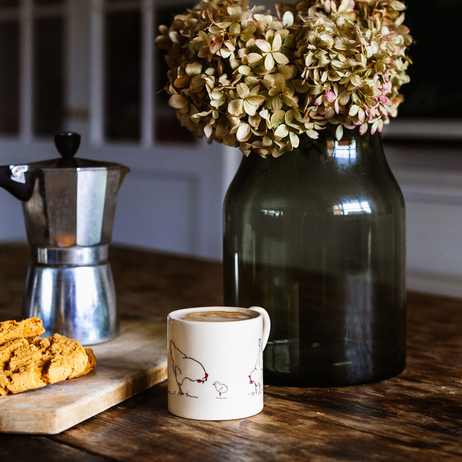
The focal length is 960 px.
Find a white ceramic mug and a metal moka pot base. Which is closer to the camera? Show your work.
White ceramic mug: pixel (216, 362), depth ≈ 77.6 cm
Metal moka pot base: pixel (72, 295), depth ≈ 95.4 cm
Depths: 77.6 < 95.4
Answer: white ceramic mug
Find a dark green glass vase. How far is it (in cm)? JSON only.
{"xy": [321, 259], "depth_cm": 86.4}
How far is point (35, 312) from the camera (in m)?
0.955
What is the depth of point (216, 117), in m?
0.834
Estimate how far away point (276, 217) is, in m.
0.869
